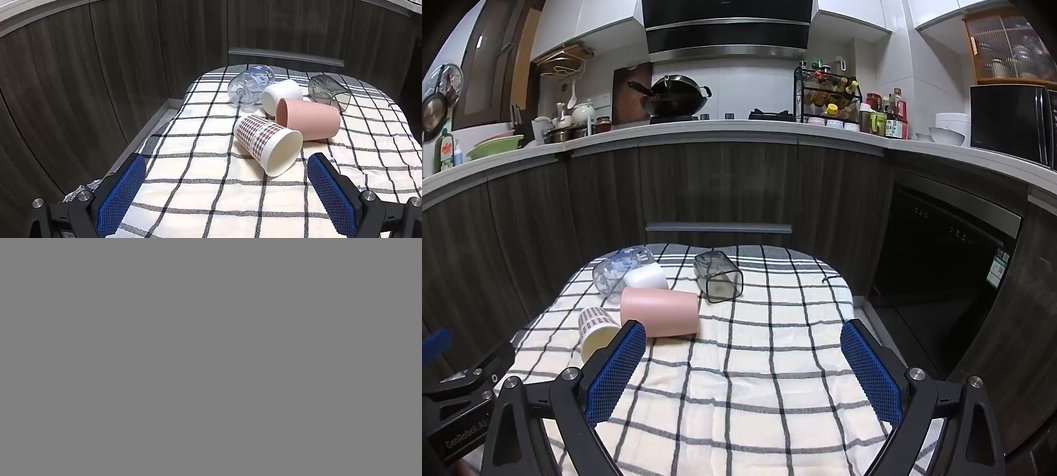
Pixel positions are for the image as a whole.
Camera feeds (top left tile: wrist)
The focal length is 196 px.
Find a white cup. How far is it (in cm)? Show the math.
Position in the image: (281, 92)
Edges: (262, 107), (298, 84)
Apparent size = √((298 − 262)² + (107 − 84)²) = 43 px
Actual size ≈ 8.6 cm
Distance from the camera = focal length × actual size / apparent size = 196 × 8.6 / 43 = 39.2 cm
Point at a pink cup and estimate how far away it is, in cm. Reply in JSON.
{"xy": [308, 118], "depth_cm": 29.2}
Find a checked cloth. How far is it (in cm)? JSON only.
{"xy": [216, 201], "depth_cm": 23.0}
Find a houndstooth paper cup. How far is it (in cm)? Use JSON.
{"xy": [266, 143], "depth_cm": 24.4}
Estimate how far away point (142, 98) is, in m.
0.933
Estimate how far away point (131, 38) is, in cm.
77.5
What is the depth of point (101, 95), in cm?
64.6
